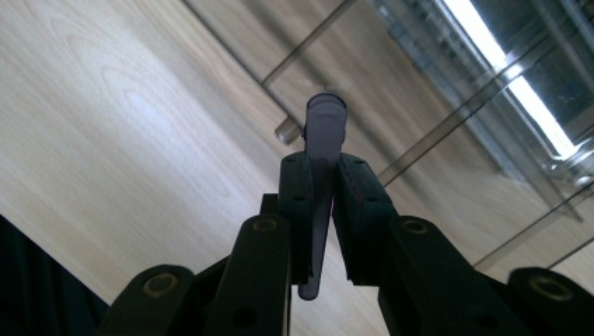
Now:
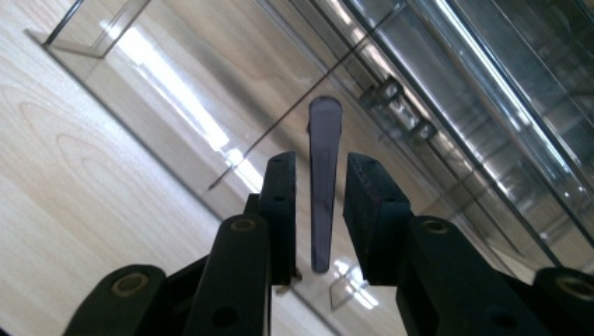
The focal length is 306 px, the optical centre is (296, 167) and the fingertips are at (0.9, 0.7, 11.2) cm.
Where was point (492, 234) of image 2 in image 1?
[505, 170]
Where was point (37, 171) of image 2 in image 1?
[83, 102]
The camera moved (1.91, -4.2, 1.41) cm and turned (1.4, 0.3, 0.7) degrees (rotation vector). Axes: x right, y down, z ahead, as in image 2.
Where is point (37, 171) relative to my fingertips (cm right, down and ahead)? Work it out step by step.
Match in image 1: (83, 102)
Lens distortion: small
Corrected for the turn = (83, 102) rotated by (-1.4, -0.3, -0.7) degrees = (81, 112)
Parallax in y = 112 − 171 = -59 px
Pixels from centre = 112 − 167 = -55 px
Depth = (focal length × move down − pixels from centre × move ahead) ÷ parallax = (306 × (-4.2) − (-55) × 1.41) ÷ (-59) = (-1285.2 − (-77.55)) ÷ (-59) = -1207.65 ÷ (-59) = 20.5 cm
Right of the camera ≈ -17.6 cm
Down from the camera ≈ 0.3 cm
Offset = (right, down, depth) − fingertips = (-17.6, 0.3, 20.5) − (0.9, 0.7, 11.2) = (-18.5, -0.4, 9.3) cm
Between the fingers? no
